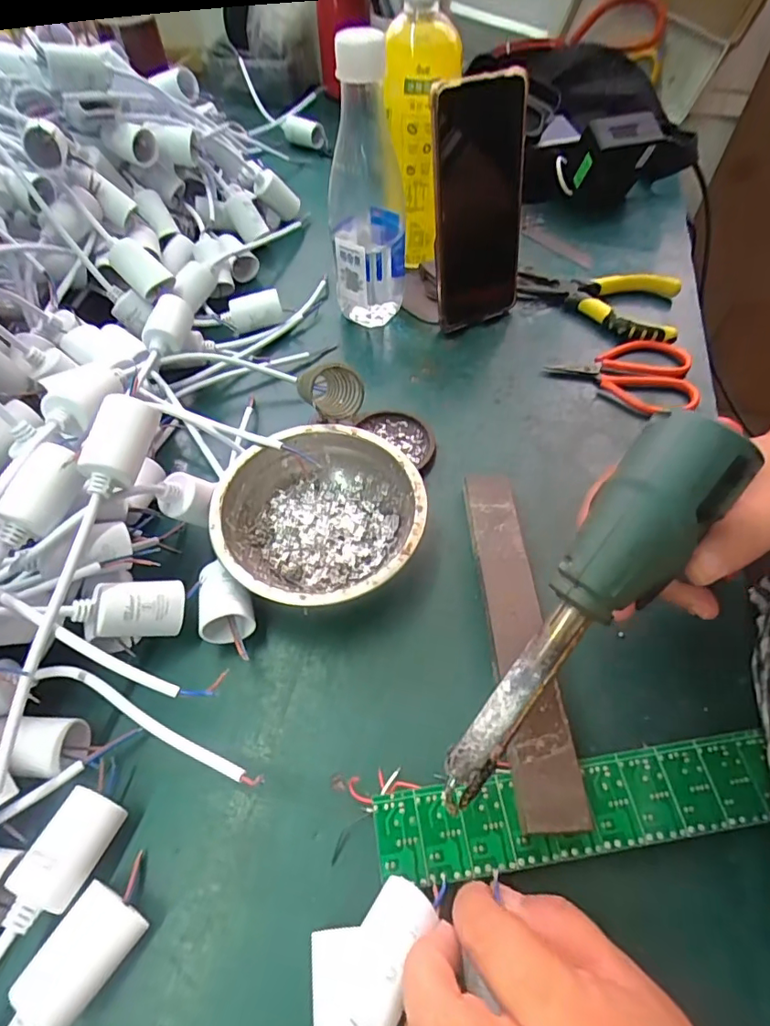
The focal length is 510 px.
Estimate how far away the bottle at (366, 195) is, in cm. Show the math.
Edges: (370, 25), (368, 329)
Actual span ≈ 23.6 cm
Span in pixels = √((370 - 368)² + (329 - 25)²) = 304 px
Distance from the camera = focal length · actual span / span in pixels = 510 · 23.6 / 304 = 39.6 cm
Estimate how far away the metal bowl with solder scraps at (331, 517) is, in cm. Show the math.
Edges: (209, 514), (428, 514)
Actual span ≈ 14.0 cm
Span in pixels = 428 - 209 = 219 px
Distance from the camera = focal length · actual span / span in pixels = 510 · 14.0 / 219 = 32.6 cm
